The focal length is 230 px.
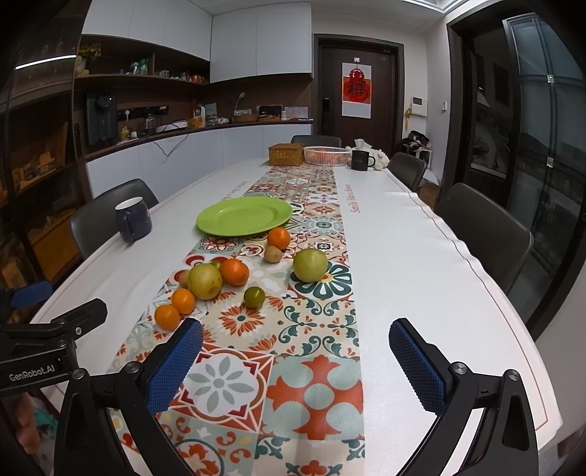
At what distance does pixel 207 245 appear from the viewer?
1.362 ft

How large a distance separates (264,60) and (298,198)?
1900mm

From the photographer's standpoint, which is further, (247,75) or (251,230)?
(247,75)

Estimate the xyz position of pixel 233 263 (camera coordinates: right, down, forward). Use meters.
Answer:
(-0.087, 0.015, 0.303)

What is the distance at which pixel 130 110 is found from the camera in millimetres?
1112

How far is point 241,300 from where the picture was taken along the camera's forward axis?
0.294 metres

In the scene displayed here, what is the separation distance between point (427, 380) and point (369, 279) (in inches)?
10.68

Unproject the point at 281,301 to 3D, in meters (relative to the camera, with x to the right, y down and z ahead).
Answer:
(-0.020, 0.066, 0.294)

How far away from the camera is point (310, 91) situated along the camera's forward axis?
1911mm

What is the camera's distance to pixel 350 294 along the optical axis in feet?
1.000

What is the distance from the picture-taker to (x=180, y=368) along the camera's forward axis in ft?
0.260

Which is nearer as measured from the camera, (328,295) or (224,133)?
(328,295)

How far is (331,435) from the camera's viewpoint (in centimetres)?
14.6

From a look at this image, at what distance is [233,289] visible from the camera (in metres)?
0.311

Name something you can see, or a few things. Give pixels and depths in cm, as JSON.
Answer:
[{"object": "plate", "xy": [244, 216], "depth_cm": 51.8}, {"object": "fruits", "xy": [205, 281], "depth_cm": 27.1}]

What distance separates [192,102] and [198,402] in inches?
107.34

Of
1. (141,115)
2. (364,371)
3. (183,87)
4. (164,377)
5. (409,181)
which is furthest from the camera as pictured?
(183,87)

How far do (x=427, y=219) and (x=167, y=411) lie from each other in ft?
2.179
